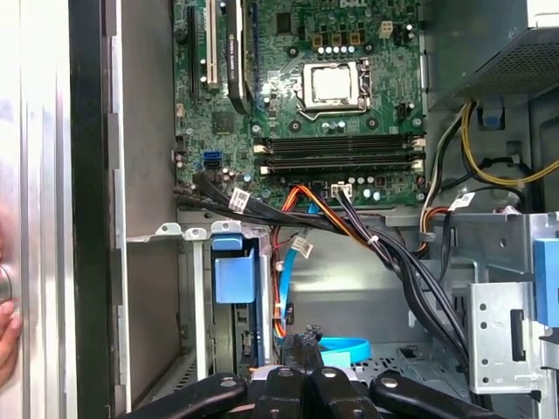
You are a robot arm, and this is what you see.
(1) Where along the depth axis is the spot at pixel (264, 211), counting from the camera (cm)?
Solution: Its depth is about 27.4 centimeters.
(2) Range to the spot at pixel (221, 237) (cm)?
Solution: The spot at pixel (221, 237) sits about 20.0 centimeters away.
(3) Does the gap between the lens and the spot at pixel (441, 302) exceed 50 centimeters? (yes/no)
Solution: no
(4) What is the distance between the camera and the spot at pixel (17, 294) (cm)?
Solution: 37.3 centimeters or so.
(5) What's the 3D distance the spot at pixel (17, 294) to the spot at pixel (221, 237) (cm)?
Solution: Looks like 31.5 centimeters.
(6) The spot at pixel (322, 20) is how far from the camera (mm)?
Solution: I'd estimate 343 millimeters.
